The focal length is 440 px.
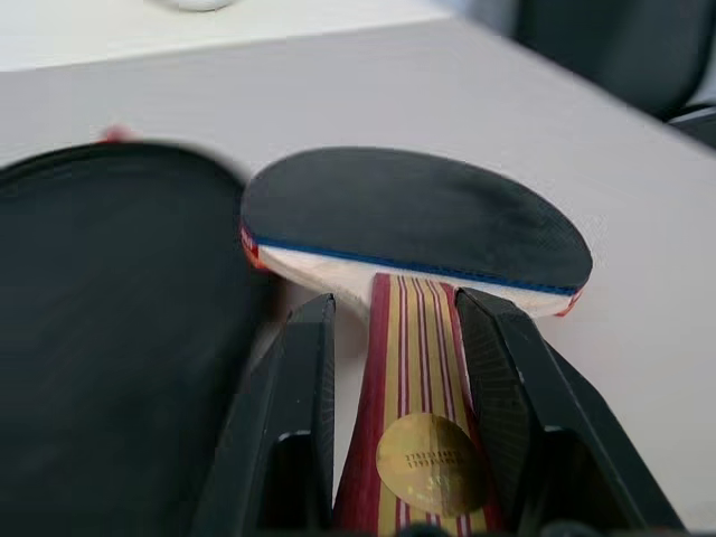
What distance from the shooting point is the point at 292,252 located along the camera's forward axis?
135 mm

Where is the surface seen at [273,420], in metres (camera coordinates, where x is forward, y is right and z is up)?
(0.060, -0.011, -0.021)

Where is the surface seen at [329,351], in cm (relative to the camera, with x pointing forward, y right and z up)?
(8.0, -0.5, -1.5)

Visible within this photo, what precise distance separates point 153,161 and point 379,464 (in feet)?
0.843

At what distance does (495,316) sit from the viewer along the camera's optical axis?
77 mm

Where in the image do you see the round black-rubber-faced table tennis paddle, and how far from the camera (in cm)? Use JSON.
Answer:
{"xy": [415, 218], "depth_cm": 15.4}

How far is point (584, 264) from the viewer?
145mm

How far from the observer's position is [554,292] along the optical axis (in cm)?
13.4

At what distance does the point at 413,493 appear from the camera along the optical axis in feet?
0.222

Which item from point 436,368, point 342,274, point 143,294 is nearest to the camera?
point 436,368

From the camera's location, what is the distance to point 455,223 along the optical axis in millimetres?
155

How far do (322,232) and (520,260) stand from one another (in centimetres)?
6.6

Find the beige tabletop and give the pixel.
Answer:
(628, 280)

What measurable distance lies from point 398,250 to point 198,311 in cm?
10.7

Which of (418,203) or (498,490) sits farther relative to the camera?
(418,203)

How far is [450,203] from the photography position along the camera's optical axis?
0.165m

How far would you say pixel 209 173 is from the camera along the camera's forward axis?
265 mm

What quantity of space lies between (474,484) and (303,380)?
3.3cm

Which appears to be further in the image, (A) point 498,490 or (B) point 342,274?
(B) point 342,274
